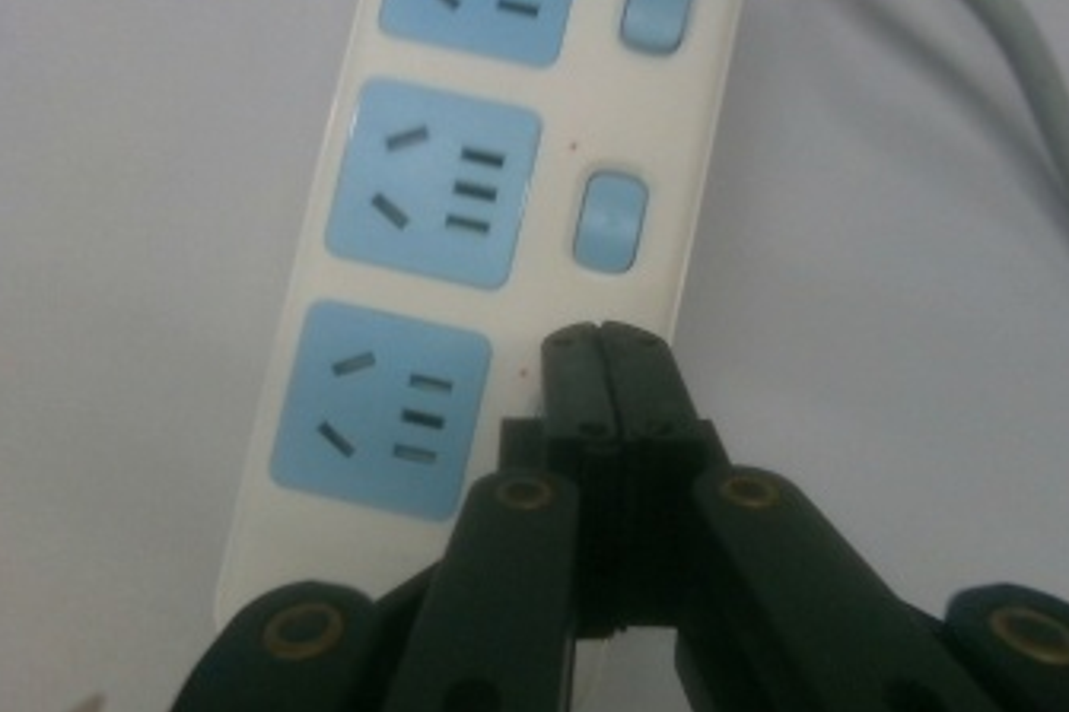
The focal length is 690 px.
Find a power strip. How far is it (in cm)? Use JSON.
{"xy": [421, 220], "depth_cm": 12.6}
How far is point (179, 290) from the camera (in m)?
0.154
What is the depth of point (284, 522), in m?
0.122
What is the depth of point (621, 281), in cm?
12.6
